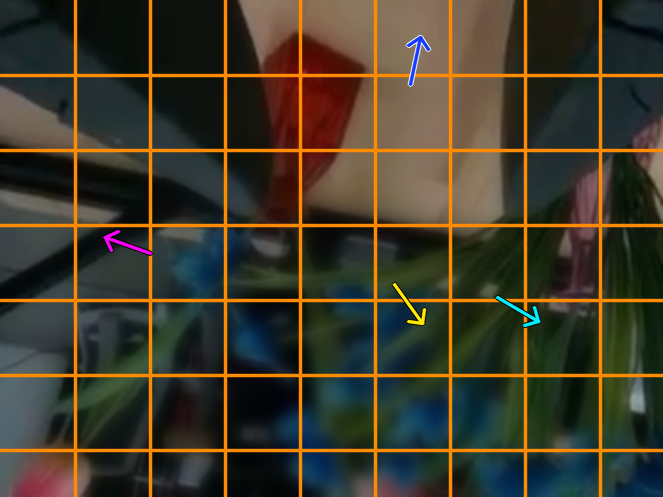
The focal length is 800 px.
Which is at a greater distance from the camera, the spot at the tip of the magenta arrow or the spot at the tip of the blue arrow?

spot at the tip of the magenta arrow

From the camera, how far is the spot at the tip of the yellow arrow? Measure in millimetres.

297

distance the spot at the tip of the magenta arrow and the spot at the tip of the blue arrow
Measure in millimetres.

421

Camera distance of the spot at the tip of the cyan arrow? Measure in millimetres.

304

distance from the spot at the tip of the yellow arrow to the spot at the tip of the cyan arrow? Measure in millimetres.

47

